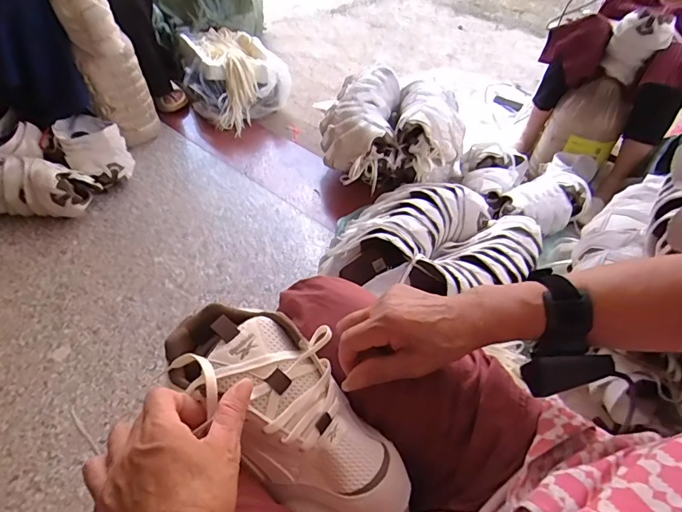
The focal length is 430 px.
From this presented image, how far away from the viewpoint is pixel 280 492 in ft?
1.188

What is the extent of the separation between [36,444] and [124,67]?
946 millimetres

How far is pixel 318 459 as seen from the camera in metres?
0.357

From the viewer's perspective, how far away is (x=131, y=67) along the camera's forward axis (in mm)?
1214

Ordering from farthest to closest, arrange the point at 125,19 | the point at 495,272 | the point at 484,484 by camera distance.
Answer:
the point at 125,19, the point at 495,272, the point at 484,484

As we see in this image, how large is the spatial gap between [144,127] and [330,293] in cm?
112.1

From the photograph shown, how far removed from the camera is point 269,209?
1186mm

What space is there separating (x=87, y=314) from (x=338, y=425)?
788 millimetres

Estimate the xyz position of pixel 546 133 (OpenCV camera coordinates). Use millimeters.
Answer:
(662, -394, 1399)

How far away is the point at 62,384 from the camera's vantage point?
82.6cm

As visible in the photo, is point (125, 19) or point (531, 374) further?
point (125, 19)

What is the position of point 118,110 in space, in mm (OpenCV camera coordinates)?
(-639, -417, 1243)

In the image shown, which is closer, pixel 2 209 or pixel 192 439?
pixel 192 439

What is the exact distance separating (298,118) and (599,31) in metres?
0.964

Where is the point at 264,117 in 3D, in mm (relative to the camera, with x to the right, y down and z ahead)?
(-273, -496, 1555)

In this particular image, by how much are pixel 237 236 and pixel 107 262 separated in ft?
1.014

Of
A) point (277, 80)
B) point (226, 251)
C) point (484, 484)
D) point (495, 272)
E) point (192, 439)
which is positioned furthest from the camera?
point (277, 80)

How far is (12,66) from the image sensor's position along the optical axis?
108.3 centimetres

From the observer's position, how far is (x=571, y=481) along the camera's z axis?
0.285 meters

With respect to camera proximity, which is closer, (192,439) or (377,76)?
(192,439)

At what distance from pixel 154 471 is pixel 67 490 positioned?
609 mm

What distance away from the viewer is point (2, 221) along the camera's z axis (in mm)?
1106

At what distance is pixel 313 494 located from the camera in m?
0.358
